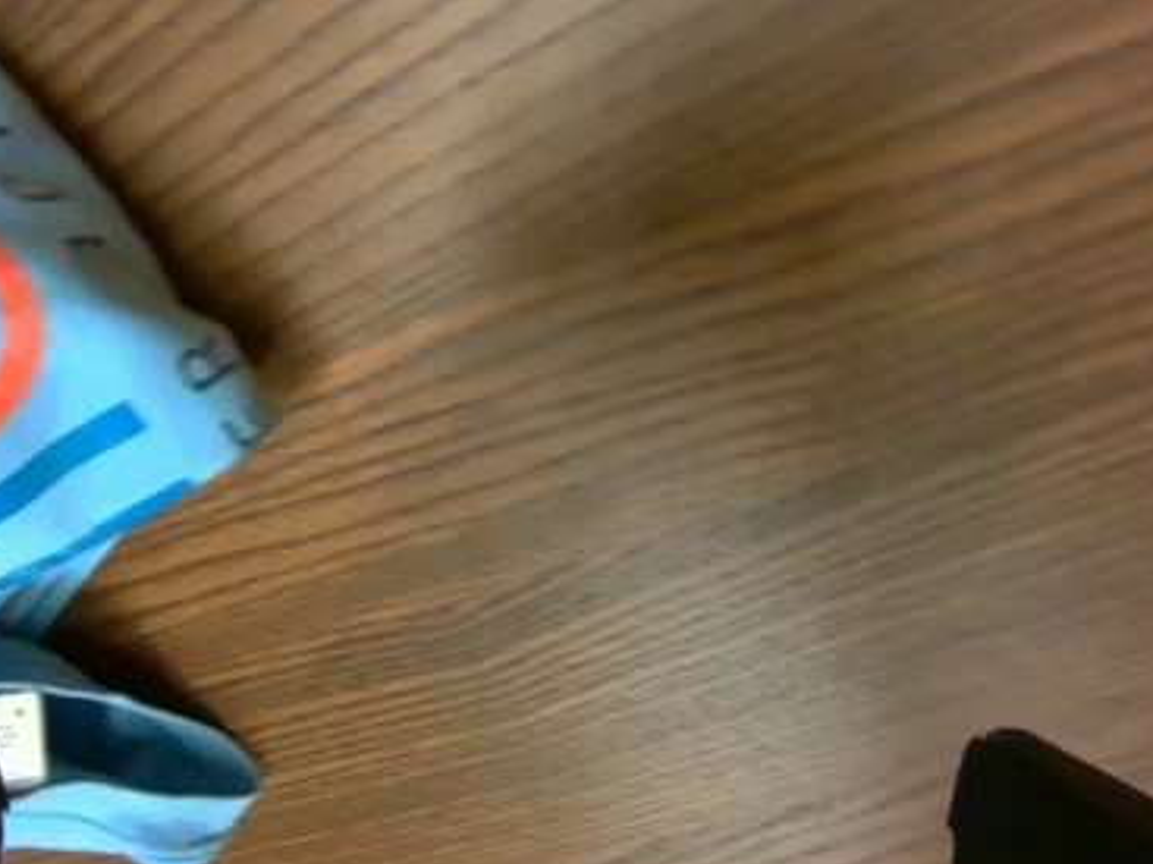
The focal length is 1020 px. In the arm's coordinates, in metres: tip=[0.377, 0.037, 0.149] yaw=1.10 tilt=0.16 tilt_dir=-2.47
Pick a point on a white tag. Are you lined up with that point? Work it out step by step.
White tag: at (4, 714)
Where the gripper would land: (574, 321)
Gap right in the image ≈ -0.149 m
Gap up in the image ≈ -0.110 m
Image right, in the arm's axes = (cos(yaw), sin(yaw)) = (cos(1.10), sin(1.10)) = (0.454, 0.891)
Image up, in the arm's axes = (-sin(yaw), cos(yaw)) = (-0.891, 0.454)
Move = gap right × image right + gap up × image up = -0.149 × (0.454, 0.891) + (-0.110) × (-0.891, 0.454) = (0.030, -0.183) m
Goal = tip + move = (0.377, 0.037) + (0.030, -0.183) = (0.407, -0.146) m
Length of the move = √(0.030² + (-0.183)²) = 0.185 m
Lined up (within 0.02 m)? 0.185 ≥ 0.02, so no
